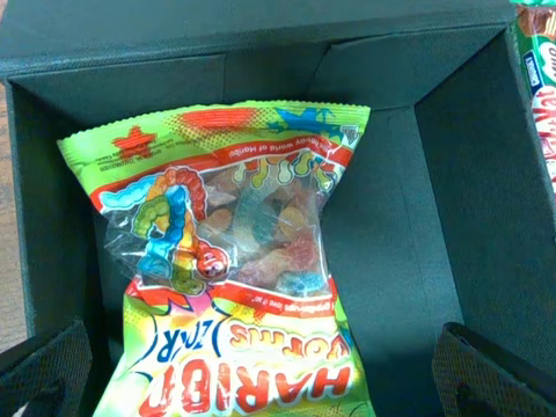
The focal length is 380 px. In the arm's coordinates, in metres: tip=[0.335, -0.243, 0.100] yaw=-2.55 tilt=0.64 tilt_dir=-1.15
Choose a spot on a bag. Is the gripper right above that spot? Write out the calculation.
Bag: pixel (262, 371)
Going straight down, the gripper lands at: (236, 312)
Offset right in the picture ≈ 0.011 m
Offset up in the picture ≈ -0.024 m
Picture right, in the arm's axes = (cos(yaw), sin(yaw)) = (cos(-2.55), sin(-2.55)) = (-0.830, -0.558)
Picture up, in the arm's axes = (-sin(yaw), cos(yaw)) = (0.558, -0.830)
Move = offset right * picture right + offset up * picture up = 0.011 * (-0.830, -0.558) + (-0.024) * (0.558, -0.830) = (-0.023, 0.014) m
Target = tip + move = (0.335, -0.243) + (-0.023, 0.014) = (0.312, -0.229) m
Length of the move = sqrt((-0.023)^2 + 0.014^2) = 0.027 m
Lined up (within 0.02 m)? 0.027 >= 0.02, so no
